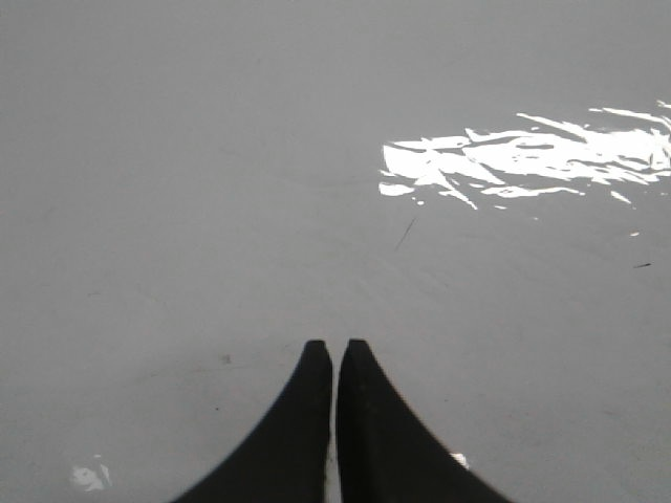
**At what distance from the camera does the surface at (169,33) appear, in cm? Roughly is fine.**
Looks like 25cm.

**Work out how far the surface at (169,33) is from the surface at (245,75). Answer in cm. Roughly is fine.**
~5cm

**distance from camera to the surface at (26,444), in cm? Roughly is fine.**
The camera is 18cm from the surface at (26,444).

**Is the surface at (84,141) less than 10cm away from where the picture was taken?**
No.

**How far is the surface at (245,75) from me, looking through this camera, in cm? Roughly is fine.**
That's 24cm.

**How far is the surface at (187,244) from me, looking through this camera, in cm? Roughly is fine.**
Somewhere near 20cm.

